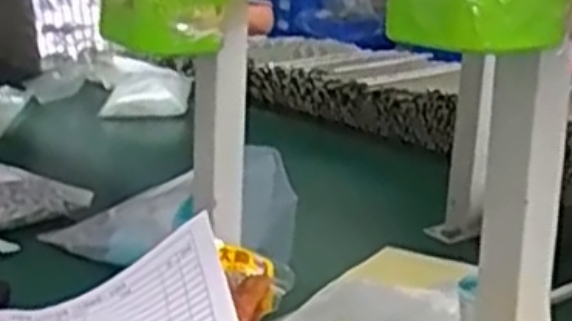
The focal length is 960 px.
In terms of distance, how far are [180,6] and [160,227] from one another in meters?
0.22

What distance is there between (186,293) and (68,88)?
102.7cm

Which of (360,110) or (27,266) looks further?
(360,110)

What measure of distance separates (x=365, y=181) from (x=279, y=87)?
385 millimetres

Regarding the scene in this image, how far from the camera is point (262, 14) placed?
2710mm

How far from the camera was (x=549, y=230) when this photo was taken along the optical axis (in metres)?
0.56

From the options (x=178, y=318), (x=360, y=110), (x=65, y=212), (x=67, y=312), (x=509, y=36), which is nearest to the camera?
(x=509, y=36)

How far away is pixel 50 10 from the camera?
191.8cm

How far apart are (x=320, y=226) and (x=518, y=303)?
71.2 cm

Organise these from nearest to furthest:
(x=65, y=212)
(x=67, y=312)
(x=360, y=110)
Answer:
(x=67, y=312), (x=65, y=212), (x=360, y=110)

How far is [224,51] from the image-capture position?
0.75 meters

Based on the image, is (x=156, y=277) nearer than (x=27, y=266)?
Yes

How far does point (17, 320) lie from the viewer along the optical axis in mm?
814

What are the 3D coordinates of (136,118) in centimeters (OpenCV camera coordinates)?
(-24.0, -6.8, 154.3)

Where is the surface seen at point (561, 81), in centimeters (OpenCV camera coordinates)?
(14.6, -4.3, 51.9)

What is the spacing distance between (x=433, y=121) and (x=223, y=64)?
0.67m

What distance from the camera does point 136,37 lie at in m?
0.71

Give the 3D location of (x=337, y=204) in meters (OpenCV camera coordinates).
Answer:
(0.068, 0.058, 1.293)

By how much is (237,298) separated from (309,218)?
1.726 ft

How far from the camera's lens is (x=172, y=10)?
0.70m

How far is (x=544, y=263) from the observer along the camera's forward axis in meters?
0.57

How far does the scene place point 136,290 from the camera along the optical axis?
0.79 m

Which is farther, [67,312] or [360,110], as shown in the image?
[360,110]
